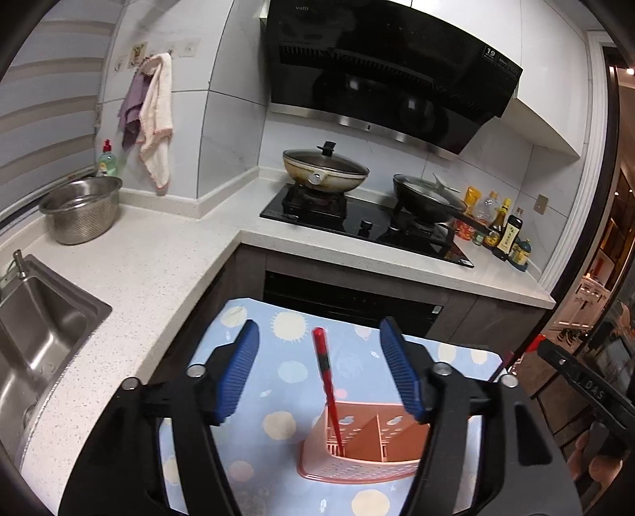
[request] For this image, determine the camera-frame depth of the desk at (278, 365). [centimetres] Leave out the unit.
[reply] 37.1
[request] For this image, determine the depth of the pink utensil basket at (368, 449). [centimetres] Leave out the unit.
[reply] 19.8
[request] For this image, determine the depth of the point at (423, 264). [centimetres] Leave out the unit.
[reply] 68.8
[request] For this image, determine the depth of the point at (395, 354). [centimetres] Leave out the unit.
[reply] 9.4
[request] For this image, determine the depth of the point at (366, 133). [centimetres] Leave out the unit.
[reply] 100.3
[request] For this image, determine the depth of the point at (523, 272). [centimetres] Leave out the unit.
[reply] 88.9
